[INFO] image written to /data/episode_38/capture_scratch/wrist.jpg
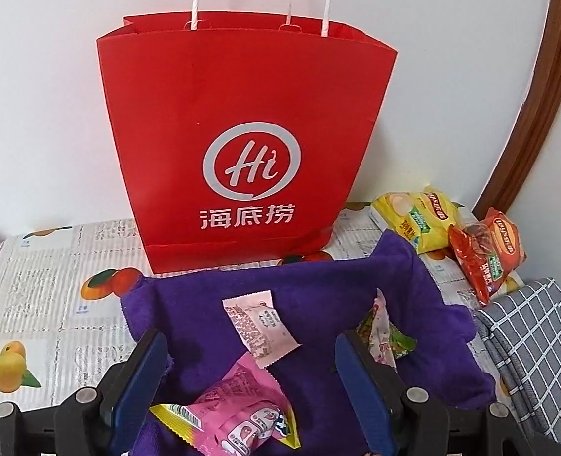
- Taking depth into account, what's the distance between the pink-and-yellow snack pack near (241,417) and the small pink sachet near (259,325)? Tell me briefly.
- 10.9 cm or so.
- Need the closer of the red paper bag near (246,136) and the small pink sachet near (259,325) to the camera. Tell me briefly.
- The red paper bag.
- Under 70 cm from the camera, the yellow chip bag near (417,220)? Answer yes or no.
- Yes
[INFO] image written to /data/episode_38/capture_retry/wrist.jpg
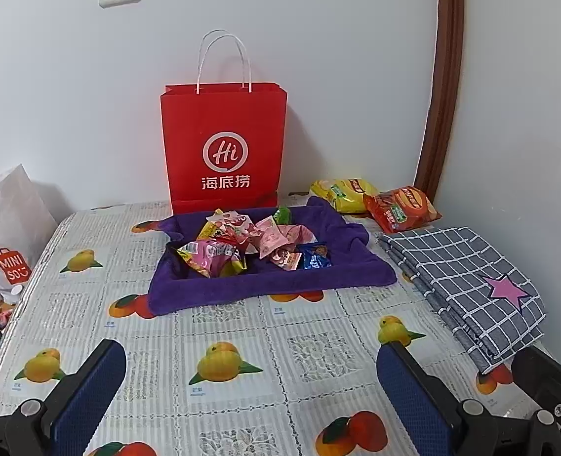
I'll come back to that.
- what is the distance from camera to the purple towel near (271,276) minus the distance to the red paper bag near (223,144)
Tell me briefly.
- Roughly -10.7 cm.
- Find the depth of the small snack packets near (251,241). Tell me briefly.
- Roughly 49.2 cm.
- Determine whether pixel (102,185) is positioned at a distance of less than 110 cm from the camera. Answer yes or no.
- Yes
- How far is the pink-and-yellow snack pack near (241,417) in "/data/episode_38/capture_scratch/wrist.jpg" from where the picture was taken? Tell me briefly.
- Estimated at 17.8 cm.
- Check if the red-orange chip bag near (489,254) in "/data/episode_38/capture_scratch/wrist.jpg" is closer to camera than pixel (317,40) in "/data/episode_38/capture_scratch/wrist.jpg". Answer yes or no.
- No
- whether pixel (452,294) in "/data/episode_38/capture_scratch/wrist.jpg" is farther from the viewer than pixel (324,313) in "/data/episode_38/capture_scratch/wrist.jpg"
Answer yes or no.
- Yes
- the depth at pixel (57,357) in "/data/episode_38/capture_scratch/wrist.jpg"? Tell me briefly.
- About 23.2 cm.
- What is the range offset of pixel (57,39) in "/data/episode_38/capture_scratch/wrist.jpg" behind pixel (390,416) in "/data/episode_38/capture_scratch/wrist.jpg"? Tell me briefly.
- By about 14.6 cm.
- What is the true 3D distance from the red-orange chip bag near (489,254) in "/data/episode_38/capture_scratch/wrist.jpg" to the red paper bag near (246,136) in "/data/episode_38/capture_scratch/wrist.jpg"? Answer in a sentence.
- That's roughly 38.7 cm.
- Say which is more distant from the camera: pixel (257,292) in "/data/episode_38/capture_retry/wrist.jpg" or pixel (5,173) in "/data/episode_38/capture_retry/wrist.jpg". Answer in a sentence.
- It's pixel (5,173) in "/data/episode_38/capture_retry/wrist.jpg".
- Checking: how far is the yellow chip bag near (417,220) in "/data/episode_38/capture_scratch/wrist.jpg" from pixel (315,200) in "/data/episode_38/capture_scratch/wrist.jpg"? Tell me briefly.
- About 18.5 cm, straight-line.
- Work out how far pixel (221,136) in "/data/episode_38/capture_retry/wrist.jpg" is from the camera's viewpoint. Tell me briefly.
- 53.5 cm from the camera.
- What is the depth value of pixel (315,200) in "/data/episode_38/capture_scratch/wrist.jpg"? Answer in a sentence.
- Its depth is about 31.4 cm.
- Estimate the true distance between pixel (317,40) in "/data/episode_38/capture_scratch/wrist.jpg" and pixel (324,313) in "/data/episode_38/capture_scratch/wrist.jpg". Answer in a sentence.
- I get 26.9 cm.
